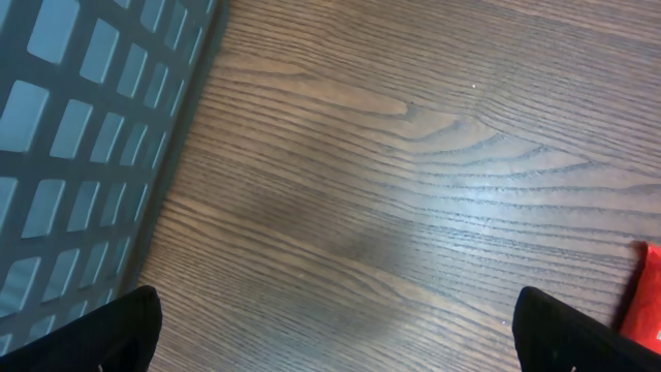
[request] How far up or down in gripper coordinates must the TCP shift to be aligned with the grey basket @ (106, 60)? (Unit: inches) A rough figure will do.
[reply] Move the gripper 2in up.
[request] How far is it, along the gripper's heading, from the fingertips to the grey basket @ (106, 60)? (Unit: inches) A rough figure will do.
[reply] Close to 3in.
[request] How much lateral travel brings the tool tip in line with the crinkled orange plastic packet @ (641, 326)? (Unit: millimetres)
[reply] About 195mm to the right.
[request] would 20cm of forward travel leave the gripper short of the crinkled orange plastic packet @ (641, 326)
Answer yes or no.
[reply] no
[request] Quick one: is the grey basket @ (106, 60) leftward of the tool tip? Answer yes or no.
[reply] yes
